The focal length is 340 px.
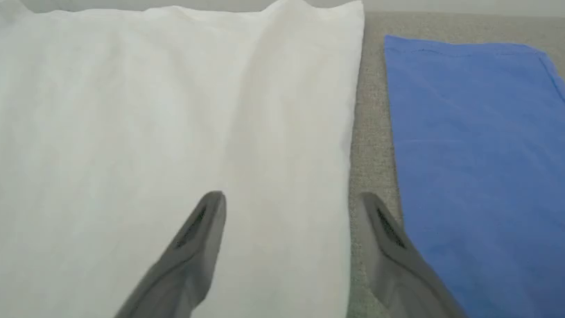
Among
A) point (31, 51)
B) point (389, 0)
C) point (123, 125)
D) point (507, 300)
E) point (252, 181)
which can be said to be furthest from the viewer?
point (389, 0)

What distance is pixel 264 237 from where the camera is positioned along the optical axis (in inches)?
5.08

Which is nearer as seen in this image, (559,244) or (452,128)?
(559,244)

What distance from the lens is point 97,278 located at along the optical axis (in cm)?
12.3

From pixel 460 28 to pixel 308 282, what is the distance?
0.24 m

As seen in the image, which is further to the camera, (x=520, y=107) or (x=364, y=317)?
(x=520, y=107)

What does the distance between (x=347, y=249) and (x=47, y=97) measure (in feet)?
0.64

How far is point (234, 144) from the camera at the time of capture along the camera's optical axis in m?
0.17

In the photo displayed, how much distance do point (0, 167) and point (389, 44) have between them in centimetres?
23.1

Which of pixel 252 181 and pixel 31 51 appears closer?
pixel 252 181

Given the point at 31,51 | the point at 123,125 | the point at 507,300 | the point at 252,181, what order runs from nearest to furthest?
the point at 507,300 → the point at 252,181 → the point at 123,125 → the point at 31,51

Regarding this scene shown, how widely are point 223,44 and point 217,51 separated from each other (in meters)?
0.01

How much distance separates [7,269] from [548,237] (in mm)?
206

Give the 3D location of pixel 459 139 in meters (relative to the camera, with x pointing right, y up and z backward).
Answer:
(0.085, 0.009, -0.162)

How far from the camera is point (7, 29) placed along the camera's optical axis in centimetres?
28.4

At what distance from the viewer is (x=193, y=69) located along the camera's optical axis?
0.22 m

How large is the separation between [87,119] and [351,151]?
14.1cm

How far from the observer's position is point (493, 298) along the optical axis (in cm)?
11.2

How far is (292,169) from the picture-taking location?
0.15 metres

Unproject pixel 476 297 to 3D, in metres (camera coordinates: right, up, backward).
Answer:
(0.066, -0.047, -0.113)

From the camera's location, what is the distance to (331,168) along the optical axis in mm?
150

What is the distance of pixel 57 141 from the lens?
0.571 ft

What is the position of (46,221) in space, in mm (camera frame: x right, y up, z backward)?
(-97, -26, -141)
